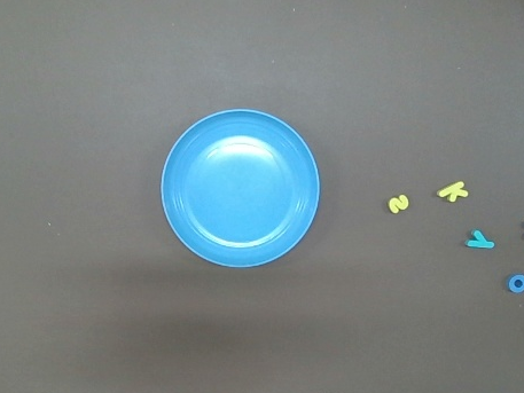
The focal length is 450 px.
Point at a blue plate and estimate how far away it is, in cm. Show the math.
Location: (241, 173)
Endpoints: (162, 187), (319, 187)
Span in pixels = 319 - 162 = 157 px
Real span ≈ 19.6 cm
Depth = focal length × real span / span in pixels = 450 × 19.6 / 157 = 56.2 cm
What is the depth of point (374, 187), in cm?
57.6
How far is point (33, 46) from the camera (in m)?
0.556
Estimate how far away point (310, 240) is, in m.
0.589
